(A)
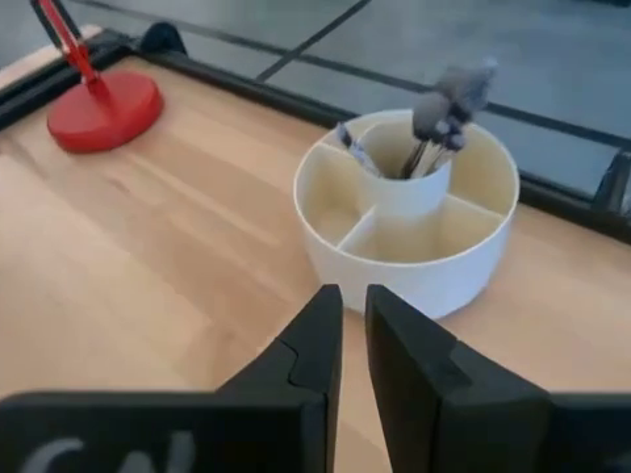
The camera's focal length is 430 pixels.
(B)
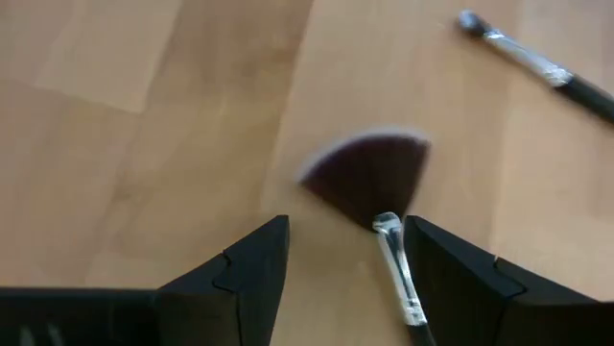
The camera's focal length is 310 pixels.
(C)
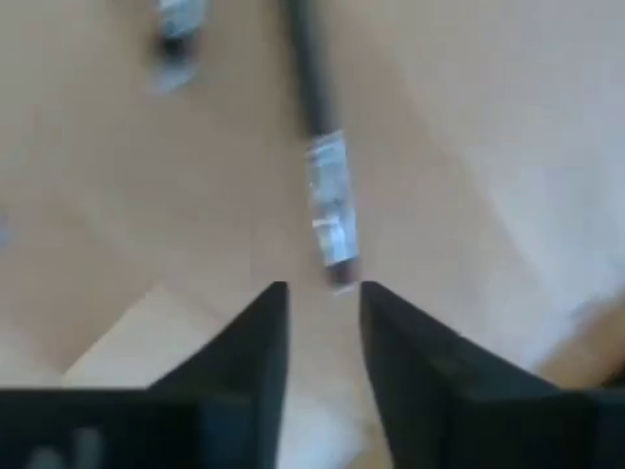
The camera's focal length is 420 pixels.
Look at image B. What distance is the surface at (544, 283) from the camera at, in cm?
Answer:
Roughly 6 cm.
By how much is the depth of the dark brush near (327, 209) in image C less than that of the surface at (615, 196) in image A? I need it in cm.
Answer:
18 cm.
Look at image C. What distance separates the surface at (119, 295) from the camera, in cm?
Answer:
Roughly 13 cm.
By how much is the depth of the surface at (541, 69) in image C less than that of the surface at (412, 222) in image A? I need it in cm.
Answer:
13 cm.
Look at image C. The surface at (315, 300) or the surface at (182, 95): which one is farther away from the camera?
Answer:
The surface at (315, 300).
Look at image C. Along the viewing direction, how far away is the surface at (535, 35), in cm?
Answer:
Roughly 14 cm.
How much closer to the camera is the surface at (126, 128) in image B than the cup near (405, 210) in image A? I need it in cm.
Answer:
16 cm.
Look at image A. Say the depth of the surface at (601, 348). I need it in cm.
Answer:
Roughly 29 cm.
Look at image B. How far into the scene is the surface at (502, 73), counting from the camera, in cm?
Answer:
Roughly 14 cm.
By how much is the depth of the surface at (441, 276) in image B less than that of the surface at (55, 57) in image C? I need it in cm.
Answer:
3 cm.
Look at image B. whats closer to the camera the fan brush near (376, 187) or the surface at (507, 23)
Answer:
The fan brush near (376, 187).
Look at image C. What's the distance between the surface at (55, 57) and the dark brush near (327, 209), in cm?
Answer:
Roughly 9 cm.
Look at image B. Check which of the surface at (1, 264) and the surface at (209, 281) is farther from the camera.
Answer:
The surface at (1, 264).
